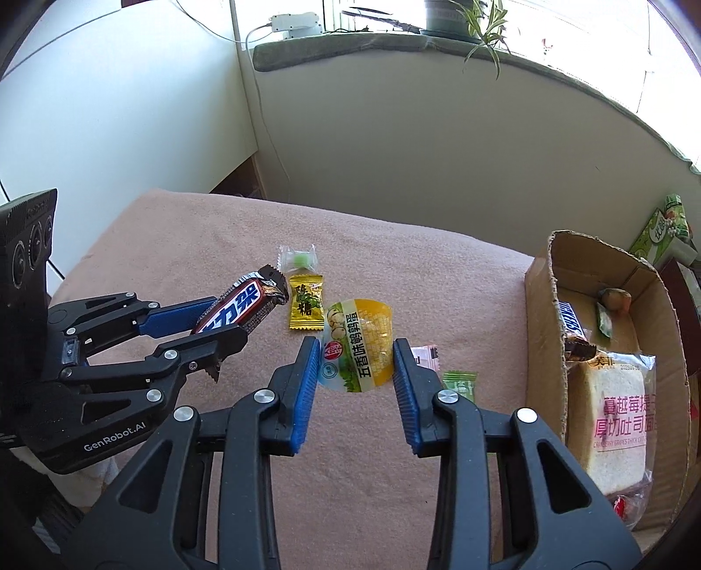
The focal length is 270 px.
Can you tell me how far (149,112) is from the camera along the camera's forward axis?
34.0 cm

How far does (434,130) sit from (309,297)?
50.7 centimetres

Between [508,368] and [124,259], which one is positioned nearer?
[508,368]

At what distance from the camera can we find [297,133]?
62.8 cm

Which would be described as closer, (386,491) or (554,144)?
(386,491)

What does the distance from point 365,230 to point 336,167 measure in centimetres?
47.9

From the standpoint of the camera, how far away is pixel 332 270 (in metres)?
0.239

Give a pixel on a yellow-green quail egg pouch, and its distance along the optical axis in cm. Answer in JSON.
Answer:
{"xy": [357, 346], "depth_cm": 10.9}

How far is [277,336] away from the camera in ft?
0.660

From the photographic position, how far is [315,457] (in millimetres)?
145

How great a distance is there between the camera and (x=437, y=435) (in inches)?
2.59

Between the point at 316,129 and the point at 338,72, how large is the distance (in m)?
0.165

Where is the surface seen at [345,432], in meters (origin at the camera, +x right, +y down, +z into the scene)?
(-0.004, 0.101, 0.155)

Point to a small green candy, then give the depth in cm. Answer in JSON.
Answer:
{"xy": [459, 384], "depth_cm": 16.5}

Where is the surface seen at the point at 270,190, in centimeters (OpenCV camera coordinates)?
(-26.6, -27.9, 81.8)

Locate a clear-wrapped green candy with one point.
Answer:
[299,258]

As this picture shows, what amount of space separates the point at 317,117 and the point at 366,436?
0.657 metres

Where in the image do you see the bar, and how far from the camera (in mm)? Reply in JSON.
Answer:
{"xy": [243, 307], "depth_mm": 148}

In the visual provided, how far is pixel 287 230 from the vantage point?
27.5 centimetres

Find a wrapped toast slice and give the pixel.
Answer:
(614, 421)

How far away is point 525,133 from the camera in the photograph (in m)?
0.437

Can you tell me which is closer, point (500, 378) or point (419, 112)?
point (500, 378)

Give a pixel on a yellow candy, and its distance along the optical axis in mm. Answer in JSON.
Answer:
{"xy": [306, 307], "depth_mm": 209}
